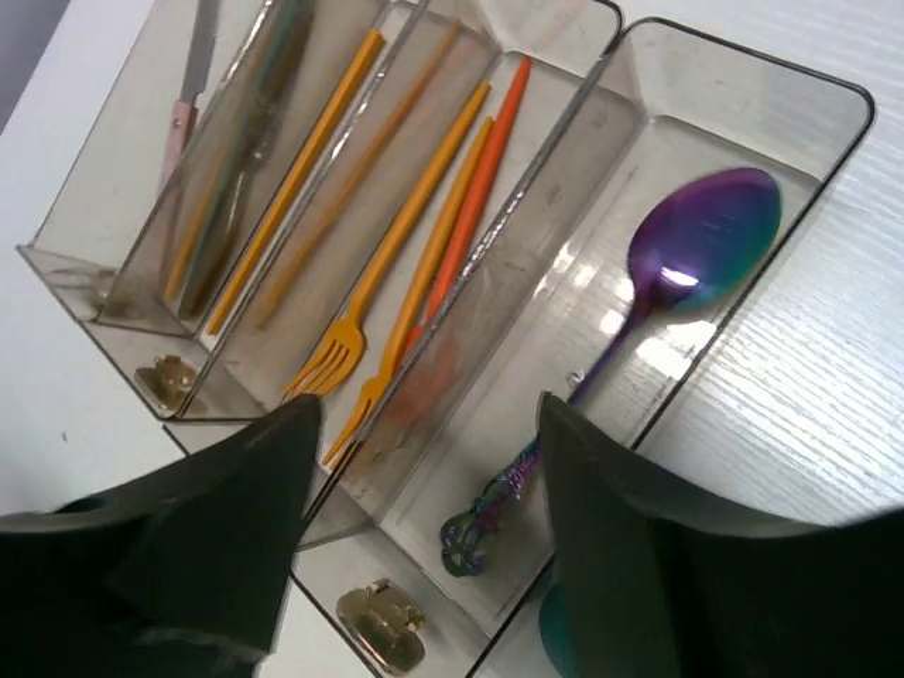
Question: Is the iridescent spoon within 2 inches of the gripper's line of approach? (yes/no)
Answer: No.

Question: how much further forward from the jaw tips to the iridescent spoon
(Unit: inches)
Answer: ~2.8 inches.

